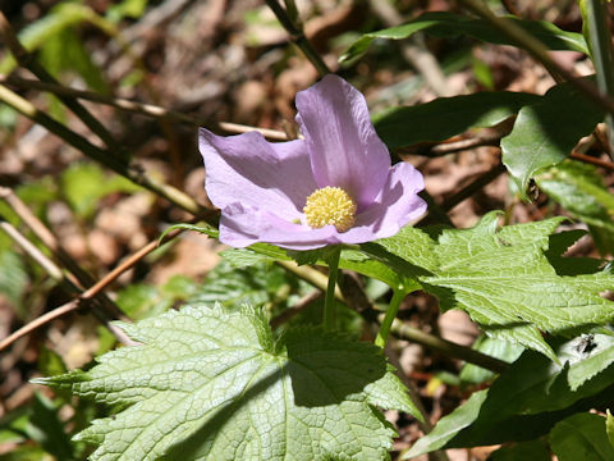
the surface at x=297, y=378 to the purple flower @ x=312, y=178 dist (centimeters): 6.9
the flower petal @ x=342, y=140 camera depth (centimeters): 35.5
farthest of the surface at x=297, y=378 and the small green leaflet @ x=472, y=30: small green leaflet @ x=472, y=30
the purple flower distance from viewpoint (centimeters): 36.9
greater camera distance (the flower center, the thin brown stick @ x=399, y=325): thin brown stick
the flower stem @ x=331, y=291 distance to camera (centimeters): 37.2
